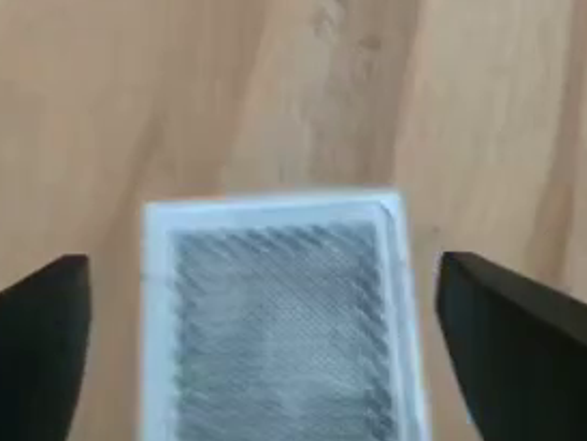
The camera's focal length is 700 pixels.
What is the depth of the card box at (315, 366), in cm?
16.1
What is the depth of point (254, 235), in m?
0.176
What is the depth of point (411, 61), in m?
0.206
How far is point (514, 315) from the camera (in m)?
0.083
